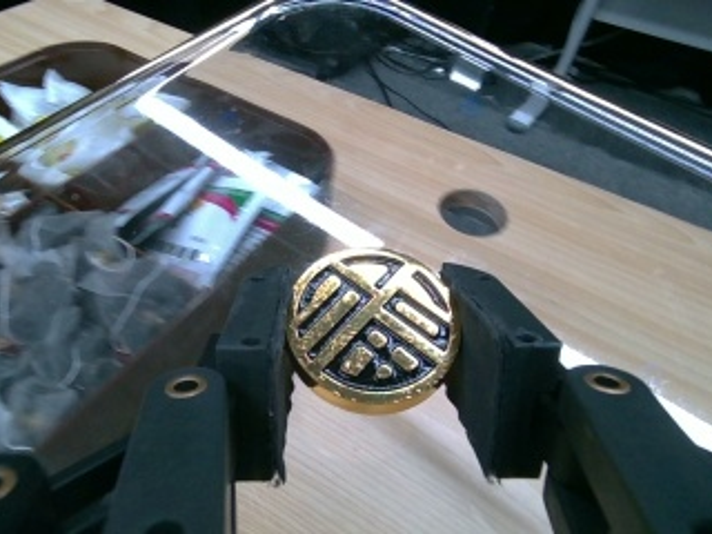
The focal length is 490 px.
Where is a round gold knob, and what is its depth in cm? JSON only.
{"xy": [372, 317], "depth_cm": 9.2}
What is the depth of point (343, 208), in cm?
35.0
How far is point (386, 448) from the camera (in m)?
0.239
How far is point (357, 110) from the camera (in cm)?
43.4
